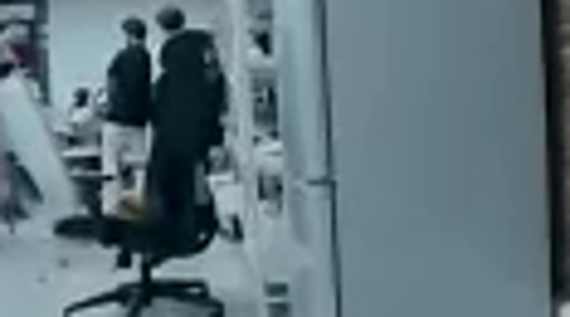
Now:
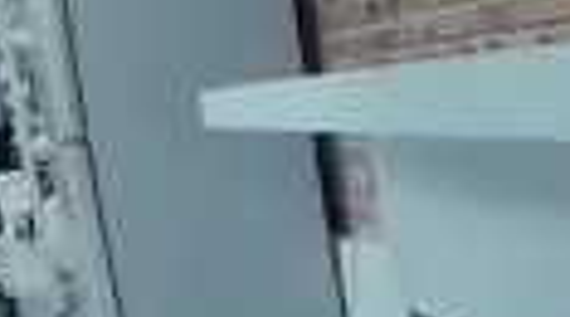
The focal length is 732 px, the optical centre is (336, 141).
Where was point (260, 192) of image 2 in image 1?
[491, 248]
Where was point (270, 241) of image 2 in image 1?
[496, 297]
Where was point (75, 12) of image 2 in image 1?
[332, 59]
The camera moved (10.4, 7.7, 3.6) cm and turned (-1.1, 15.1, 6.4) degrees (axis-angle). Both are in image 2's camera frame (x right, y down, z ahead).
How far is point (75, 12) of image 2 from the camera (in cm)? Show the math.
Same point in image 1: (332, 59)
Lens distortion: too large to triangulate
Depth by eye ≈ 141.0 cm
